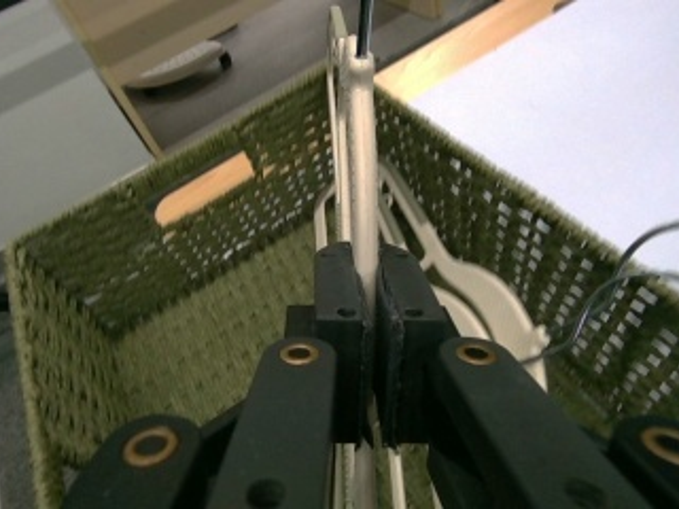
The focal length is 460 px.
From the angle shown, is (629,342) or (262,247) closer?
(629,342)

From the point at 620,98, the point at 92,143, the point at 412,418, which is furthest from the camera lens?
the point at 92,143

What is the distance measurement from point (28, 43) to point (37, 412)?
3.959ft

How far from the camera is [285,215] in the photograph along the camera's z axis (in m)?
0.392

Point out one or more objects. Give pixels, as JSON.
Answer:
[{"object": "cream hanger", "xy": [355, 136]}]

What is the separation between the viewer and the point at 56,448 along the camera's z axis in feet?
0.665

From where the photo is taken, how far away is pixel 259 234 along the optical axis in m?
0.390

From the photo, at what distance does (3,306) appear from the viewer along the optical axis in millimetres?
1134

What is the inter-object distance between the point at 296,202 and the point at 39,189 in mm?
1211

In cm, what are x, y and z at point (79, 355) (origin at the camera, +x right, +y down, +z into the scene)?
(-16.6, 6.4, 28.4)

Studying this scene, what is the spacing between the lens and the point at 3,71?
1066 mm

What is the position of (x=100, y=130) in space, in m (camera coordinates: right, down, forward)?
(-0.684, -0.356, 1.278)

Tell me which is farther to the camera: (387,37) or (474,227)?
(387,37)

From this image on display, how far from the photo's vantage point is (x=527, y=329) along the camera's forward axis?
20.9 cm

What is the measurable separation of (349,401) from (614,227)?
331 millimetres

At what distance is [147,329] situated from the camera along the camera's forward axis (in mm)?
361

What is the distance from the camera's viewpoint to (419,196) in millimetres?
321

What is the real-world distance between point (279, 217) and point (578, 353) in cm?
24.0
